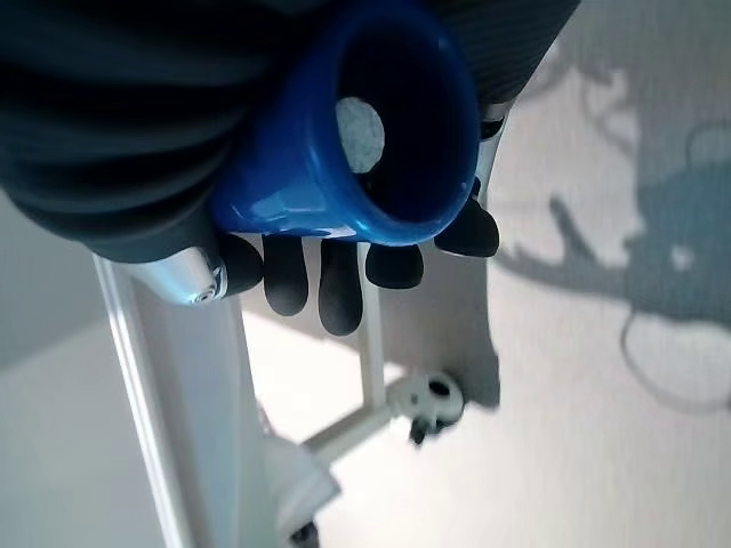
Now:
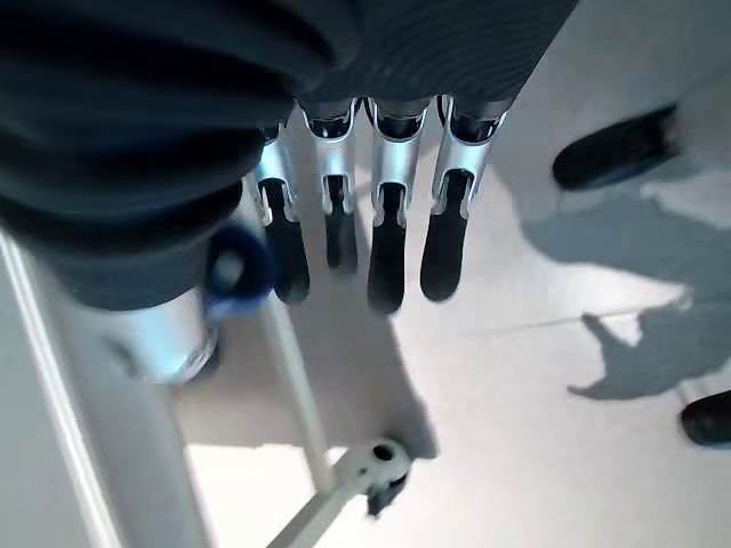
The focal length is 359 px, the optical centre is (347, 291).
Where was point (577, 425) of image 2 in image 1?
[676, 437]
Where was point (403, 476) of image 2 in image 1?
[454, 420]
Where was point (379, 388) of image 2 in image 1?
[452, 325]
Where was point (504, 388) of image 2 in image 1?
[601, 370]
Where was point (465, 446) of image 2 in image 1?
[528, 412]
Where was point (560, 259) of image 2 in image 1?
out of view
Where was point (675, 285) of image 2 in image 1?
out of view
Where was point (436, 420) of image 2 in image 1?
[505, 377]
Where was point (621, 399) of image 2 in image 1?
out of view
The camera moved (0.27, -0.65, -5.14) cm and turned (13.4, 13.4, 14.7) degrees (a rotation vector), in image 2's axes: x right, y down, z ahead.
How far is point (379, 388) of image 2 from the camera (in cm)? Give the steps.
Same point in image 1: (452, 325)
Lens distortion: small
Without the rotation = (452, 325) rotated by (-13.4, -13.4, -14.7) degrees = (384, 392)
Parallax in x = 384 − 379 = 5 px, too small to triangulate
Depth by eye ≈ 65.2 cm
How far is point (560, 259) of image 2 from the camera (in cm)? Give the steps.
Same point in image 1: out of view, so can't triangulate
Depth by eye ≈ 52.1 cm
